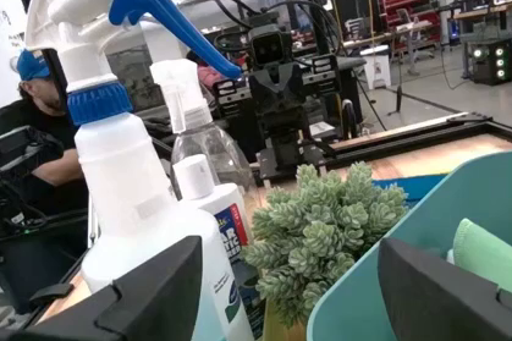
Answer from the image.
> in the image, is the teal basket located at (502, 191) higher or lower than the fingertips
higher
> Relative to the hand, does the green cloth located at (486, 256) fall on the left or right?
right
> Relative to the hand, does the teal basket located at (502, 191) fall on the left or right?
right
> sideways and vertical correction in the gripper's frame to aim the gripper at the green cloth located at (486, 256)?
12.5 cm to the right; 6.4 cm down
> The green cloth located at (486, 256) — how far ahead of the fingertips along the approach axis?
10.7 cm
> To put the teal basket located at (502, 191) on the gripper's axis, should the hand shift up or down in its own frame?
down
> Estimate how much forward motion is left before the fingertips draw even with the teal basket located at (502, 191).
20.5 cm
